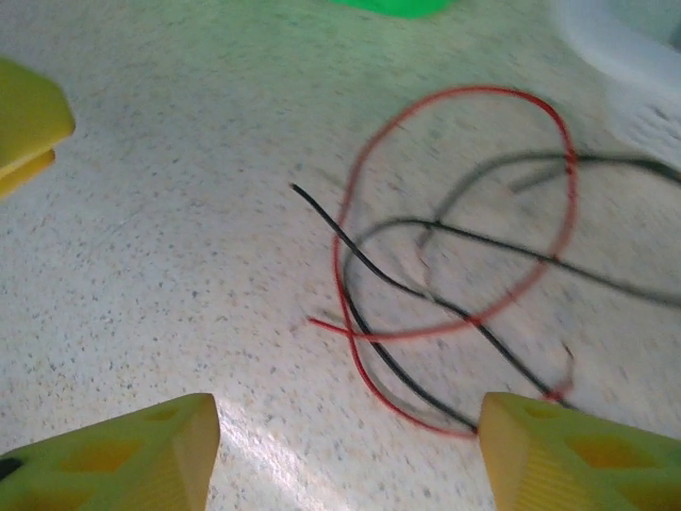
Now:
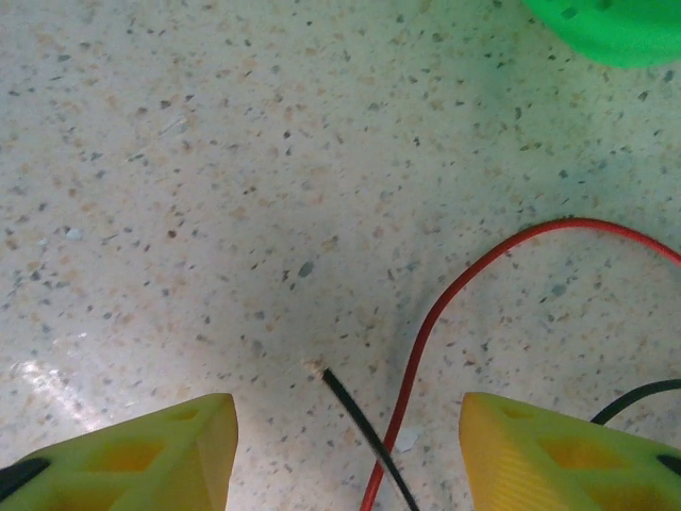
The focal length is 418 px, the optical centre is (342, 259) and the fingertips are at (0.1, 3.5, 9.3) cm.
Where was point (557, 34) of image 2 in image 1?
[358, 8]
